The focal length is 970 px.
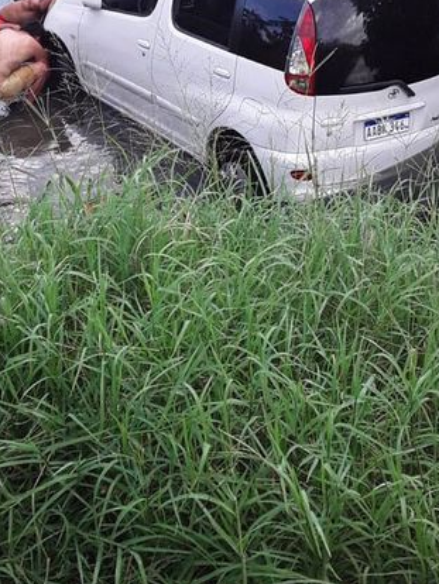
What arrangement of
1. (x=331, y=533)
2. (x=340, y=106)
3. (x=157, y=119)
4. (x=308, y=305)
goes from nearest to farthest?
(x=331, y=533), (x=308, y=305), (x=340, y=106), (x=157, y=119)

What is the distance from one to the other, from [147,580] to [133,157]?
12.6 feet

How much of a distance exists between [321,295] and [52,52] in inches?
221

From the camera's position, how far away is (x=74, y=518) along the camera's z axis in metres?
3.37

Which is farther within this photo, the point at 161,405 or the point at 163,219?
the point at 163,219

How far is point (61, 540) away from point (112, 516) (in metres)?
0.18

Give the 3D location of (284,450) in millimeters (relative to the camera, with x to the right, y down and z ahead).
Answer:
(215, 524, 3294)

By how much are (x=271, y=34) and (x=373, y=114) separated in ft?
2.61

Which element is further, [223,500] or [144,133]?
[144,133]

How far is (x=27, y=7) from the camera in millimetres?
9042

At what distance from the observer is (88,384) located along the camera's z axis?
11.4ft

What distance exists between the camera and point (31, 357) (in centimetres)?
349

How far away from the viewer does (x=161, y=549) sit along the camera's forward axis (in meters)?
3.13

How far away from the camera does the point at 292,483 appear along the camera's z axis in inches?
118

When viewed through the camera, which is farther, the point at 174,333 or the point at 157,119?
the point at 157,119

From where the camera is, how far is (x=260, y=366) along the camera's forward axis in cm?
348

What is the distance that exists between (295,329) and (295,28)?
262 cm

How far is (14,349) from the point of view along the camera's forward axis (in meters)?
3.66

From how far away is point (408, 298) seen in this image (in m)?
3.92

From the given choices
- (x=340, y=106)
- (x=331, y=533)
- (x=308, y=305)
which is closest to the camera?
(x=331, y=533)

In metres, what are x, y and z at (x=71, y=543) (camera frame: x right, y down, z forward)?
(-0.49, 0.83, 3.30)

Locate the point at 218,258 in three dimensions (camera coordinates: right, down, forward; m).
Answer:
(-0.01, -0.13, 3.91)

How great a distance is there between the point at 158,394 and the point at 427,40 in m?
3.60
